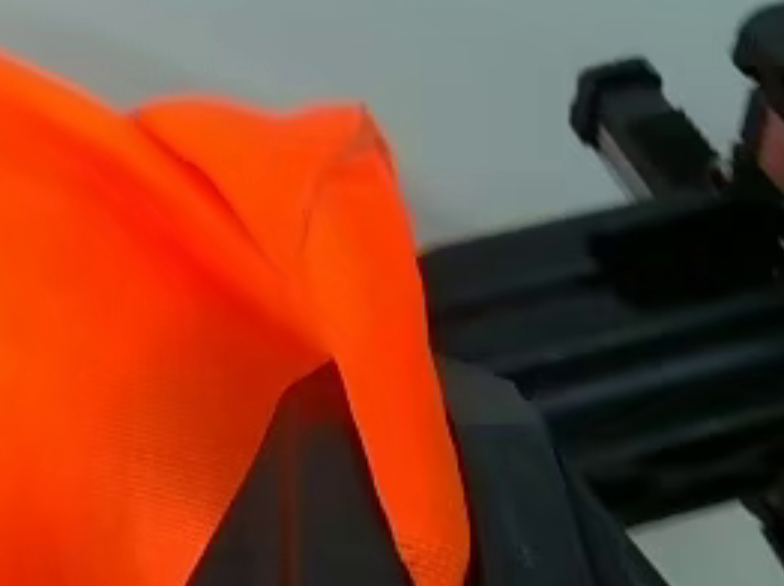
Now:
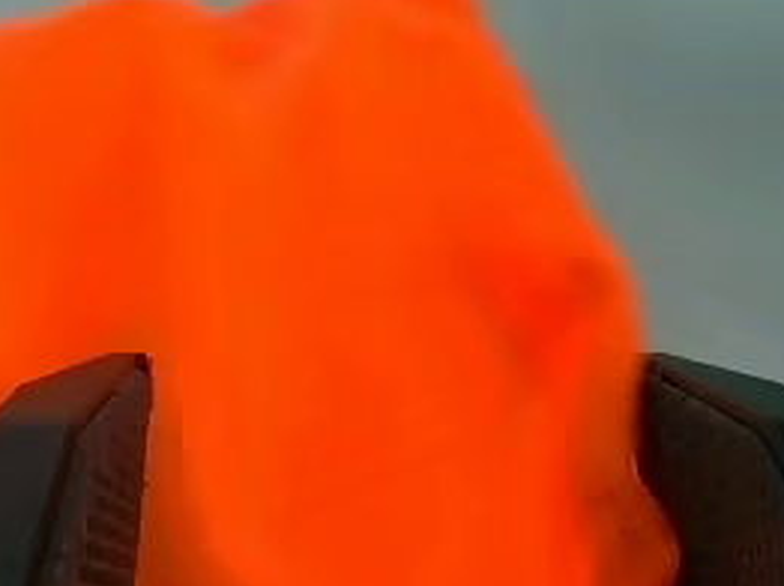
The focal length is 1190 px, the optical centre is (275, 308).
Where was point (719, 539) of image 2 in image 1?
on the gripper
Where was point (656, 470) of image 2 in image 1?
on the gripper
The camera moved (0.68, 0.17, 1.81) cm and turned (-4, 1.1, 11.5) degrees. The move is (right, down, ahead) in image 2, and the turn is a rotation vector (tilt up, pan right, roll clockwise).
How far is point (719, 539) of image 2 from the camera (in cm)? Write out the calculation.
Match in image 1: it moves with the camera, so can't triangulate
Depth by eye ≈ 8.2 cm
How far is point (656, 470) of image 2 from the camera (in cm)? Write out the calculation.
Match in image 1: it moves with the camera, so can't triangulate
Depth by eye ≈ 9.1 cm
